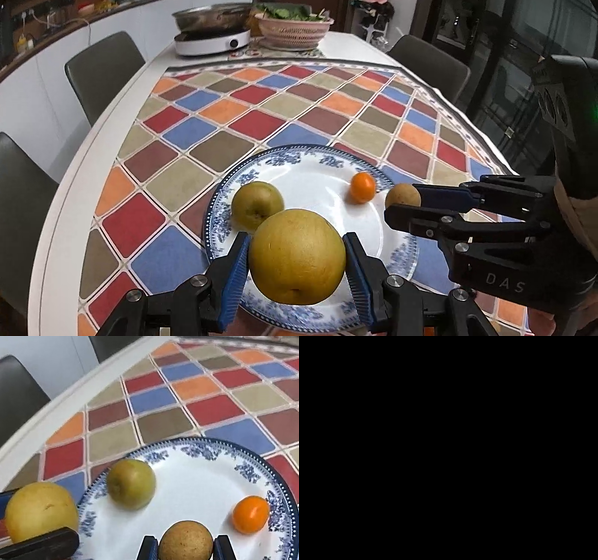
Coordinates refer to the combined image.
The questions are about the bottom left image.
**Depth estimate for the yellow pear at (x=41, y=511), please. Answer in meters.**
0.115 meters

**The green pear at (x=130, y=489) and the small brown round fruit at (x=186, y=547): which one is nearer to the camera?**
the small brown round fruit

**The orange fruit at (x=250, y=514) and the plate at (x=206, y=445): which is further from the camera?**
the plate

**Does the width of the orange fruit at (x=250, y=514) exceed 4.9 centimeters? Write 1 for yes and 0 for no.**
0

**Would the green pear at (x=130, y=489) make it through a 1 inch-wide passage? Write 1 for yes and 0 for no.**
0

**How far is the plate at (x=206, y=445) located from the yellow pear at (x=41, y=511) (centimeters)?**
20.0 centimeters

